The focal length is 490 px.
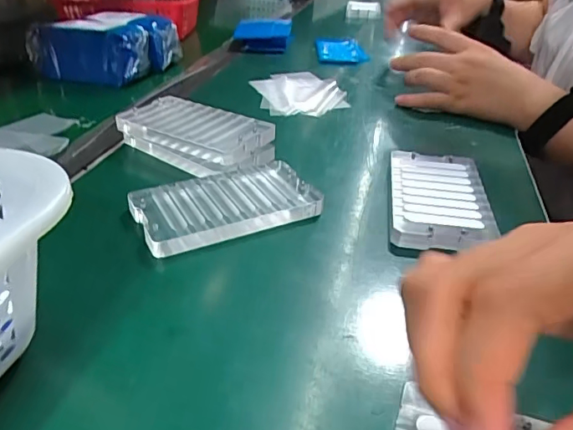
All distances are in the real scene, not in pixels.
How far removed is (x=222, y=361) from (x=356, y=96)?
386mm

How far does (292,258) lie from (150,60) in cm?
39.8

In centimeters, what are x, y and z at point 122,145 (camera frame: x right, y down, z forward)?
(-14.5, -6.1, 43.0)

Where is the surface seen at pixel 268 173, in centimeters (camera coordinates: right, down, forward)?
(-1.4, -3.2, 37.3)

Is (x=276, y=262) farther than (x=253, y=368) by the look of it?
Yes

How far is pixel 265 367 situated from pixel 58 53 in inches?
19.72

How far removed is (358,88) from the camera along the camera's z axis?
56.7cm

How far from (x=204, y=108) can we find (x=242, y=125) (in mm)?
49

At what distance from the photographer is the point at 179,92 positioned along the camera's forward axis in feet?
1.870

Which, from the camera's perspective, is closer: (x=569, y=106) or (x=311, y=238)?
(x=311, y=238)

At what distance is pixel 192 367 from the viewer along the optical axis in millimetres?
234

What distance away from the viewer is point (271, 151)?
40.6 cm

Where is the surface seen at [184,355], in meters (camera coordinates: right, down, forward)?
(-0.050, 0.069, 0.239)

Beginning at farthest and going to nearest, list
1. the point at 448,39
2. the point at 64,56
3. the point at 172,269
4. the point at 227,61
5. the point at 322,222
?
the point at 227,61 → the point at 64,56 → the point at 448,39 → the point at 322,222 → the point at 172,269

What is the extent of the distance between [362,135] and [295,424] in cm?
31.2

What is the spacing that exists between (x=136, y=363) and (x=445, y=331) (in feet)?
0.506

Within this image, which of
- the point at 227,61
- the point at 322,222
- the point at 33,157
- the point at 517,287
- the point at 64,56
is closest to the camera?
the point at 517,287

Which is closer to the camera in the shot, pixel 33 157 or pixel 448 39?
pixel 33 157

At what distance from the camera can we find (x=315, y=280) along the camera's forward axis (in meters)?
0.287

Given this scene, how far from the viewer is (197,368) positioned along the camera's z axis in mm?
234

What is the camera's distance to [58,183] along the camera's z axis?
211mm

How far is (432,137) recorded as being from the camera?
475 millimetres

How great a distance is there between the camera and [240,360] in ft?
0.782
